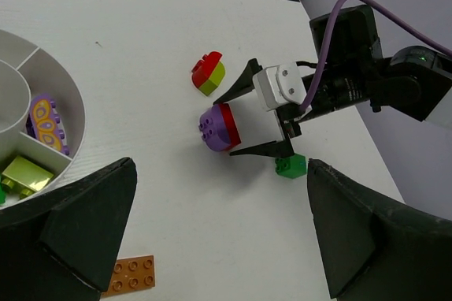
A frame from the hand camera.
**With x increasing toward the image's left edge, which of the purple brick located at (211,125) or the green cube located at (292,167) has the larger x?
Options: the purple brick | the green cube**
the purple brick

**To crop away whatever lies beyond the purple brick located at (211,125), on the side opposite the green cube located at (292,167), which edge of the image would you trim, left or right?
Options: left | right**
left

